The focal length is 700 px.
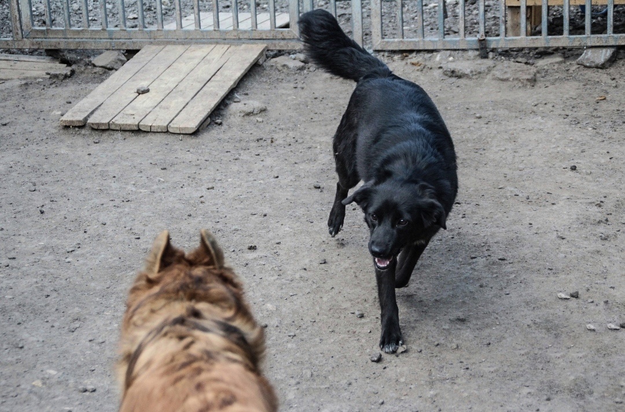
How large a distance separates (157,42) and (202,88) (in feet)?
4.88

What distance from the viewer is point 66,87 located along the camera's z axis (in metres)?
7.98

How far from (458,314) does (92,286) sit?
221 centimetres

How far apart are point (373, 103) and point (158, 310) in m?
2.84

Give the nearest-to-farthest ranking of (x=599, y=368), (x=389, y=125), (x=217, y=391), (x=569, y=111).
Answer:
(x=217, y=391)
(x=599, y=368)
(x=389, y=125)
(x=569, y=111)

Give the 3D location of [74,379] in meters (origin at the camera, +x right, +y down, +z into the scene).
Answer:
(-1.19, 0.86, 3.49)

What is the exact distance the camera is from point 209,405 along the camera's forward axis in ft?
5.56

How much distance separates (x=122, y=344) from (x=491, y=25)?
290 inches

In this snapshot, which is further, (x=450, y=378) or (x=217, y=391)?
(x=450, y=378)

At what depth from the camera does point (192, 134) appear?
6602 mm

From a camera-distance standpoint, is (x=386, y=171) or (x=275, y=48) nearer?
(x=386, y=171)

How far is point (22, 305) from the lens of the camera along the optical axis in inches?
162

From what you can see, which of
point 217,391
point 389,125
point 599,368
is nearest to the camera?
point 217,391

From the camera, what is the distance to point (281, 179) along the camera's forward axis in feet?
19.0

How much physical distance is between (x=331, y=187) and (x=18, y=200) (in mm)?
2469

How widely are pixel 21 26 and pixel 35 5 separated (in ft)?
5.69

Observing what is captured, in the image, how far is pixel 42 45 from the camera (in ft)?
27.7

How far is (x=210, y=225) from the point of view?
505 centimetres

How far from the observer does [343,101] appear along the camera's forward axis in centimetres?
720

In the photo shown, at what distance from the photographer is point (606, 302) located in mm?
3965

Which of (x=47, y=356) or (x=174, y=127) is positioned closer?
(x=47, y=356)

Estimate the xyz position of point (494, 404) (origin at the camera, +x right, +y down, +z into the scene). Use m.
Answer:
(0.85, 0.93, 3.27)

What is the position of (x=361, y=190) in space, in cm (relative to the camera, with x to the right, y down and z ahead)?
(27, -8, 386)
